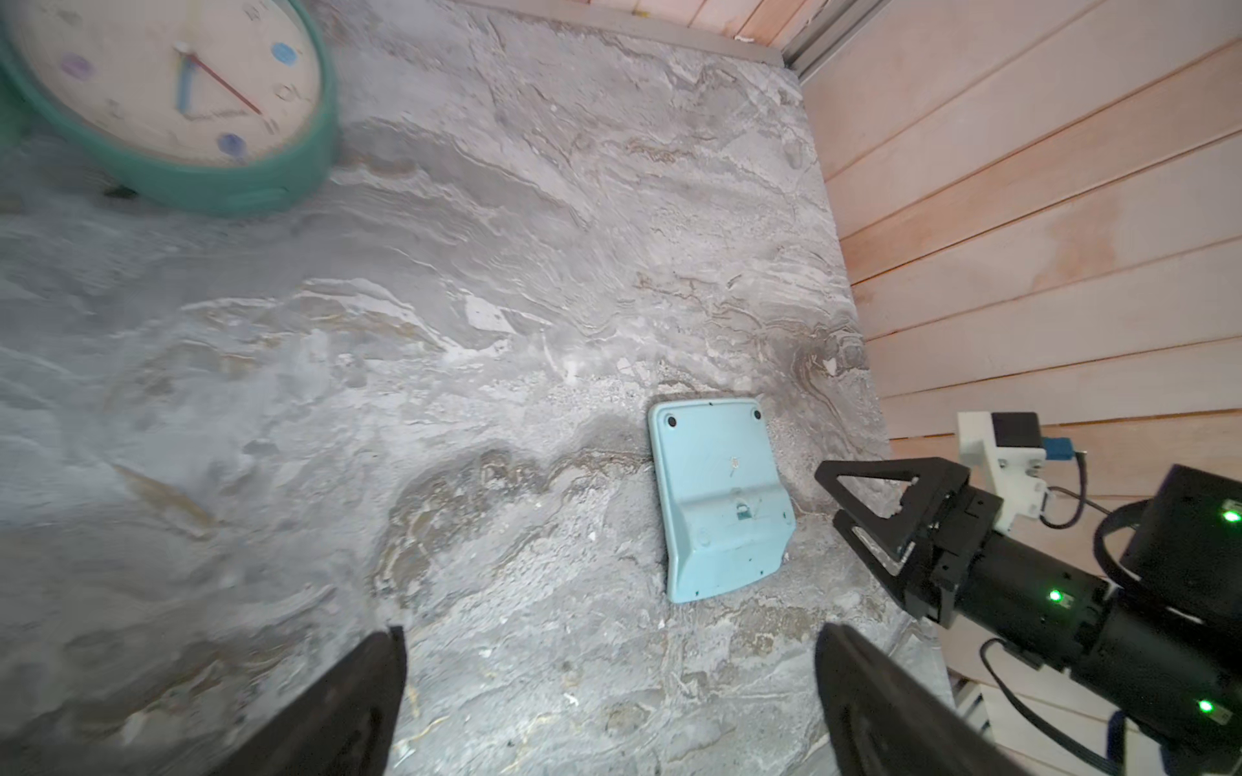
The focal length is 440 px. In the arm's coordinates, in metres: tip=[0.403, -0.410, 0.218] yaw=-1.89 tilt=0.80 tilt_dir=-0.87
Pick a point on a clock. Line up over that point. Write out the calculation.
Clock: at (168, 93)
Where the gripper would land: (457, 542)
Gap right in the picture ≈ -0.146 m
Gap up in the picture ≈ 0.199 m
Picture right, in the arm's axes = (cos(yaw), sin(yaw)) = (cos(-1.89), sin(-1.89)) = (-0.314, -0.949)
Picture up, in the arm's axes = (-sin(yaw), cos(yaw)) = (0.949, -0.314)
Move = gap right × picture right + gap up × picture up = -0.146 × (-0.314, -0.949) + 0.199 × (0.949, -0.314) = (0.235, 0.076) m
Goal = tip + move = (0.403, -0.410) + (0.235, 0.076) = (0.638, -0.334) m
Length of the move = √(0.235² + 0.076²) = 0.247 m
Lined up already (within 0.02 m)? 0.247 ≥ 0.02, so no
